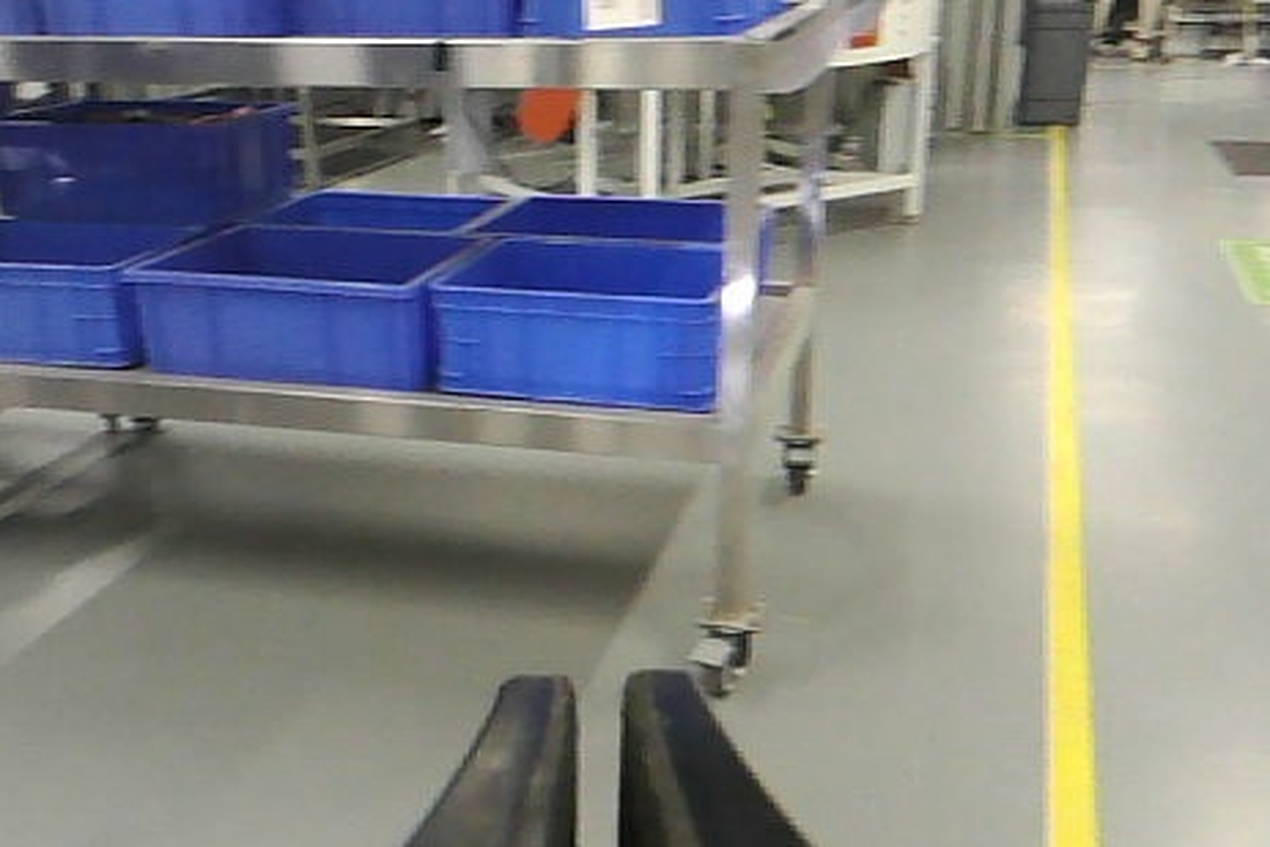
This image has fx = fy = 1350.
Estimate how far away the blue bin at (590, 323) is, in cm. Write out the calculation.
Real size ≈ 41.3 cm
Endpoints: (436, 317), (721, 329)
Apparent size = √((721 - 436)² + (329 - 317)²) = 285 px
Depth = focal length · real size / apparent size = 1350 · 41.3 / 285 = 195.6 cm
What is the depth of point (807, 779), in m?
1.69
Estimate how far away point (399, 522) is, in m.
2.48
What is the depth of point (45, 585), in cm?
227.5
